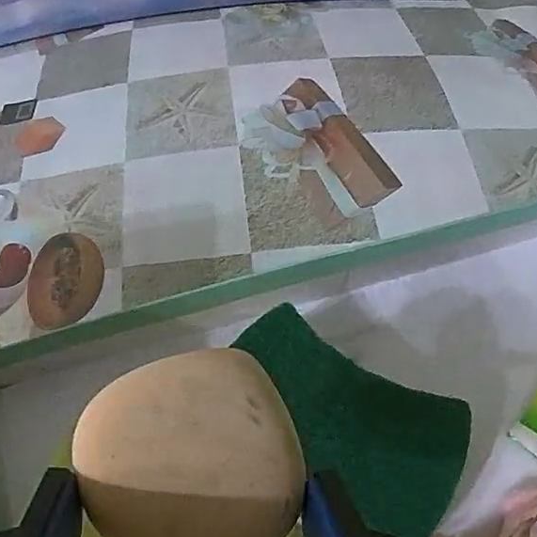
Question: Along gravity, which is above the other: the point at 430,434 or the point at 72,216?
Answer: point at 430,434

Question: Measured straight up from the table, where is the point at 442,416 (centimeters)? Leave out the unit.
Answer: 3.1

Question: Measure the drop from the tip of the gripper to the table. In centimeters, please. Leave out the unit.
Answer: 9.2

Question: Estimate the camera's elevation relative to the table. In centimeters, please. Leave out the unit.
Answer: 22.3

